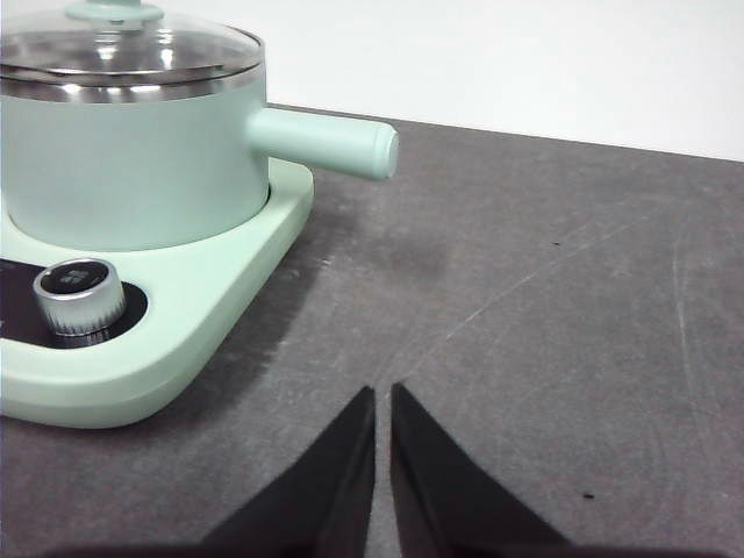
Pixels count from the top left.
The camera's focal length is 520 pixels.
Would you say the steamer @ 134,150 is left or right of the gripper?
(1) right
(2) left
(2) left
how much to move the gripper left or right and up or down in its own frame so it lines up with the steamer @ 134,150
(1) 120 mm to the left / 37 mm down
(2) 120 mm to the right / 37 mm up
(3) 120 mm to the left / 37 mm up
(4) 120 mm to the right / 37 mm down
(3) 120 mm to the left / 37 mm up
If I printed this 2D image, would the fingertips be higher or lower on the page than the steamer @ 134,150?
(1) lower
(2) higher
(1) lower
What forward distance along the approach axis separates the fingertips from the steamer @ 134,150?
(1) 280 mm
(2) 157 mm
(2) 157 mm
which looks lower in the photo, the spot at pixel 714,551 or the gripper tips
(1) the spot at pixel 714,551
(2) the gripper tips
(1) the spot at pixel 714,551
